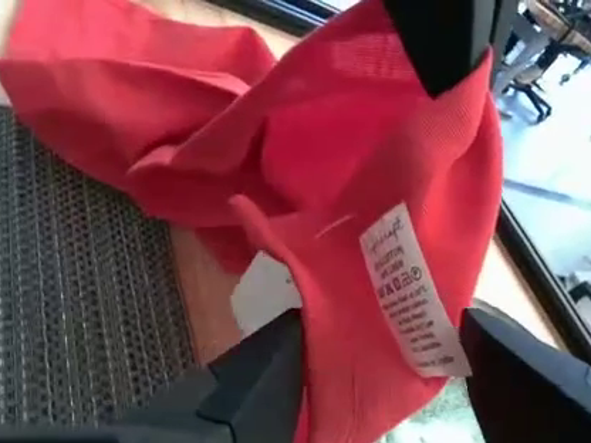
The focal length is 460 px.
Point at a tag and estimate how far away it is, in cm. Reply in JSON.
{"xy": [412, 290], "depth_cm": 10.1}
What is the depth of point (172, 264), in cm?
23.6
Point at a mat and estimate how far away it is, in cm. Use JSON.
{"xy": [27, 270], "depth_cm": 19.5}
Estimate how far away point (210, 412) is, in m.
0.061
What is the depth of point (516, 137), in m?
3.445
